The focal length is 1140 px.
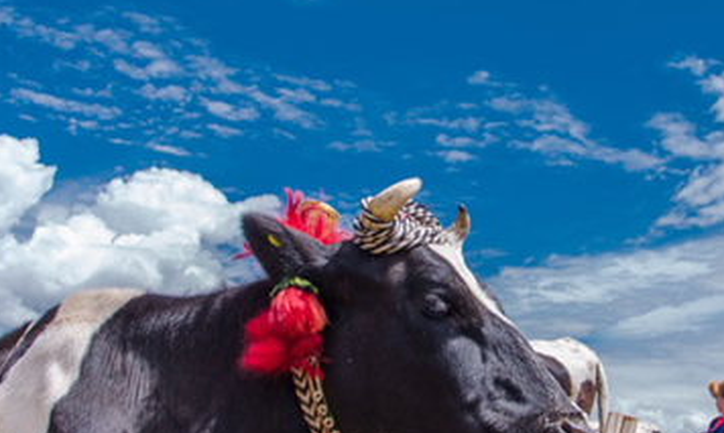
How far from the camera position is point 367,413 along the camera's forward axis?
11.0ft

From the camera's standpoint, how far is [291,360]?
3.39 meters

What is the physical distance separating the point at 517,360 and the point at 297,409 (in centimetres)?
68

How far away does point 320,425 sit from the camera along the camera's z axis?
133 inches

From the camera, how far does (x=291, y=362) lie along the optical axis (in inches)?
133

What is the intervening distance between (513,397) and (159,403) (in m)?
1.06

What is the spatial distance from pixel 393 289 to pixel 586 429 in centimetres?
72

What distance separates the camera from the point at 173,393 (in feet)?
11.5

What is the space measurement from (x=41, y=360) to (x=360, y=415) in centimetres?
100

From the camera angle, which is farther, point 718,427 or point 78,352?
point 718,427

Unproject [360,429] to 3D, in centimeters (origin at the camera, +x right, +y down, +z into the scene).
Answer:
(0, 63, 337)

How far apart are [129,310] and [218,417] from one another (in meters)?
0.60

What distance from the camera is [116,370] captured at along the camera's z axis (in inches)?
139

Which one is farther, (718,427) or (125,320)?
(718,427)

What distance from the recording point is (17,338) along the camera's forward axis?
427 centimetres

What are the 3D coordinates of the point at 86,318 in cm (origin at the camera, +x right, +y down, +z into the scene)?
(-89, 33, 382)

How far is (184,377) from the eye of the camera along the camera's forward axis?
11.6ft

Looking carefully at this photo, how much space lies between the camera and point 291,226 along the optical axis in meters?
3.86

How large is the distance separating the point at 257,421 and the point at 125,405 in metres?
0.38

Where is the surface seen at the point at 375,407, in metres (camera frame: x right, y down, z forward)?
(0.04, 0.57, 3.36)

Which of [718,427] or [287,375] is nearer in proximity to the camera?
[287,375]
